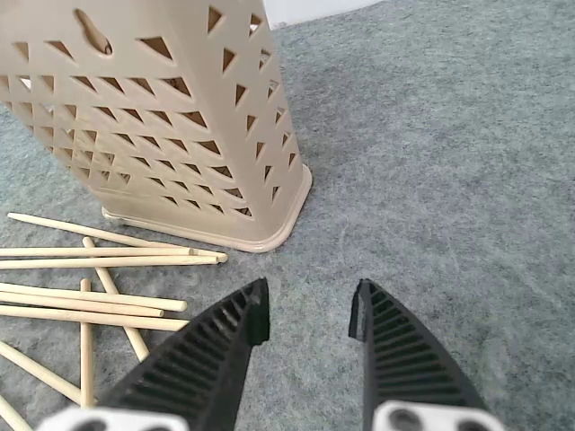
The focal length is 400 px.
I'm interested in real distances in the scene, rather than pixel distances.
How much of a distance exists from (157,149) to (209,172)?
0.026m

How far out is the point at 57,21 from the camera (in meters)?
0.145

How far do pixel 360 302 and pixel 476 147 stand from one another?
0.546ft

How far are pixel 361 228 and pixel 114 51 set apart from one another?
0.145 meters

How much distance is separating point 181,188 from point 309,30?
0.243m

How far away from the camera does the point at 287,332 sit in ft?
0.649

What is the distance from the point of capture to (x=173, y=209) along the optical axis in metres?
0.235

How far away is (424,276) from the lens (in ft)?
0.659

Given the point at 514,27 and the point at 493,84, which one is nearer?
the point at 493,84

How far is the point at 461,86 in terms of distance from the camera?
280 millimetres

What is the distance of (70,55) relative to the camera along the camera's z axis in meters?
0.160

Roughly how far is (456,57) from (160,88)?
0.235 meters

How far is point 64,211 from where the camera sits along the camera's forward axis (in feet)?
0.941

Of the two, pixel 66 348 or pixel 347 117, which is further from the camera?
pixel 347 117

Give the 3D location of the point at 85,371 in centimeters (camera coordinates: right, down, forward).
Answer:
(-10.6, 7.8, 20.5)

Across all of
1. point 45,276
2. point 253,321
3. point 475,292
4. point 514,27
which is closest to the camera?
point 253,321

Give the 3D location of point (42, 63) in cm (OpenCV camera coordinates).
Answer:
(-10.5, -6.3, 16.8)

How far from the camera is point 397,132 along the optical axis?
0.873 ft

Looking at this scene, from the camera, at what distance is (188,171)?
0.195 meters

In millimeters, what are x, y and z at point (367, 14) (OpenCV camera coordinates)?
(64, -184, 372)

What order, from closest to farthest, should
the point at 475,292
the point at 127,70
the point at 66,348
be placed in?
the point at 127,70, the point at 475,292, the point at 66,348

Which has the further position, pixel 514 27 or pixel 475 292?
pixel 514 27

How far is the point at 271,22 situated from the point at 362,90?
174 millimetres
